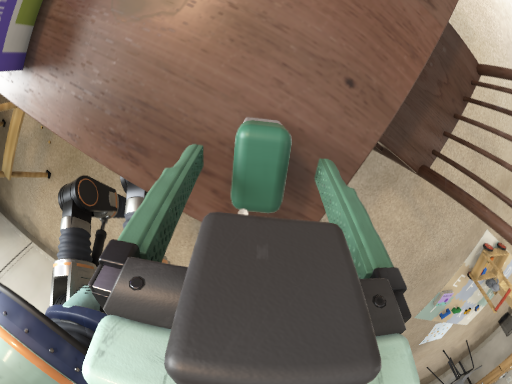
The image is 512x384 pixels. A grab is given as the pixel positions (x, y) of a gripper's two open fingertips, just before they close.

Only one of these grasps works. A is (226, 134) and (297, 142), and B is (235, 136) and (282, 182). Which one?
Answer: A

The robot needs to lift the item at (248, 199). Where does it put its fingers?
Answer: [[220, 157], [298, 163]]

